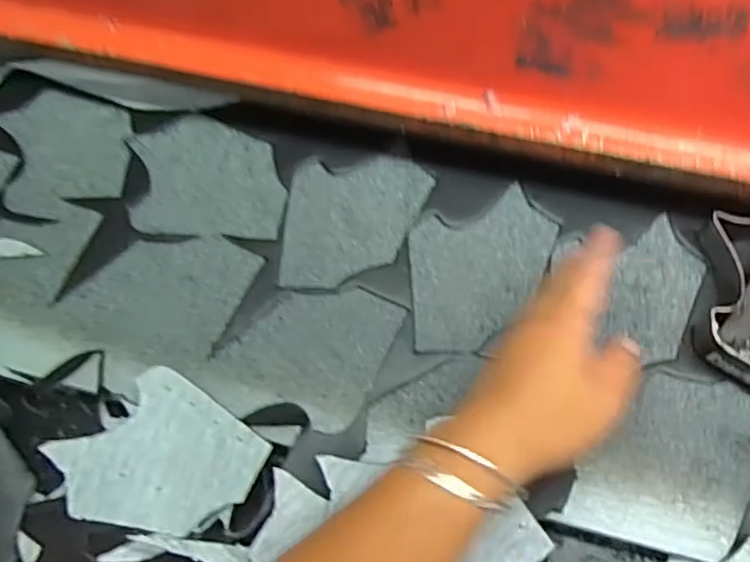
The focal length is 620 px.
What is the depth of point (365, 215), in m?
0.470
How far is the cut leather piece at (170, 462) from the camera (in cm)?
40.4
